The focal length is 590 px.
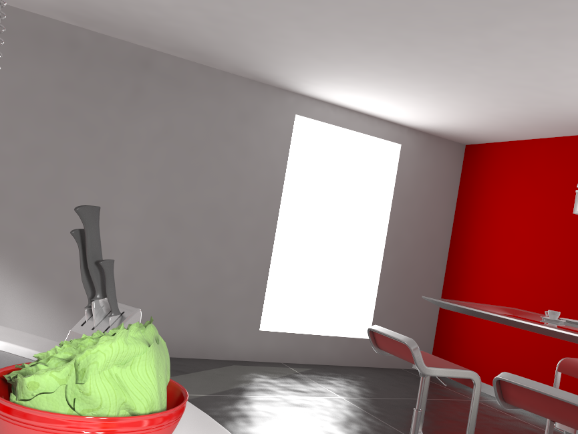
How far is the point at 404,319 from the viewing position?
6452 mm

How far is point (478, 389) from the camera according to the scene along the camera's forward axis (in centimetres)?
275

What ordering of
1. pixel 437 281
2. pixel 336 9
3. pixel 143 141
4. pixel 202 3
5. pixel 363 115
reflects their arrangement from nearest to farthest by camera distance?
pixel 336 9, pixel 202 3, pixel 143 141, pixel 363 115, pixel 437 281

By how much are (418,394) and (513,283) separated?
11.0 feet

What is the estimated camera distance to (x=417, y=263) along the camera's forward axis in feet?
21.3

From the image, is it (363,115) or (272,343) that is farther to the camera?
(363,115)

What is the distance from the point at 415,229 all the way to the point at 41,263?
377 cm

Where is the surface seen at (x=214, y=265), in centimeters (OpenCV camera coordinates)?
(-68, 44, 542)

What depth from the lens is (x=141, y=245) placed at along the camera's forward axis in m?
5.11

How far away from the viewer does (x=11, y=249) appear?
183 inches

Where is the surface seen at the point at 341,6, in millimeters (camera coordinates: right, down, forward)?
(310, -1232, 3487)

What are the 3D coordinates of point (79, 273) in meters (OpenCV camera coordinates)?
(-1.71, 0.46, 4.89)

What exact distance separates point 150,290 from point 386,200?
2.70 m

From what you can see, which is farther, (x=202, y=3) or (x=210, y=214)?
(x=210, y=214)

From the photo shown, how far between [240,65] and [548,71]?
247 cm

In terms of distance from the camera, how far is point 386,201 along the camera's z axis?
6.39 metres

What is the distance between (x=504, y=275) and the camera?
592cm

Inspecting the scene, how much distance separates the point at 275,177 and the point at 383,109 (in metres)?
1.25

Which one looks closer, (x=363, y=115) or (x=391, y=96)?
(x=391, y=96)

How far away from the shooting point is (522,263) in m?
5.75

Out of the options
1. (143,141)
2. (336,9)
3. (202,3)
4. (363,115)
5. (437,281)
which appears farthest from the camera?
(437,281)

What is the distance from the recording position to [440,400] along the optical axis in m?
5.26

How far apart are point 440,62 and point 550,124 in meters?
1.71
